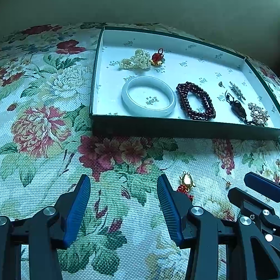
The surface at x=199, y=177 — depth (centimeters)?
about 17.1 centimeters
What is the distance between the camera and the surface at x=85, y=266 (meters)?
about 0.106 meters
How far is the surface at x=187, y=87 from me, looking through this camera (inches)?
about 8.7 inches
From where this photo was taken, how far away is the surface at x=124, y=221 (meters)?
about 0.135 meters
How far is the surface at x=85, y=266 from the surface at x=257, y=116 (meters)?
about 0.319 meters
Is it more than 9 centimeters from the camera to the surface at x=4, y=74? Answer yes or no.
yes
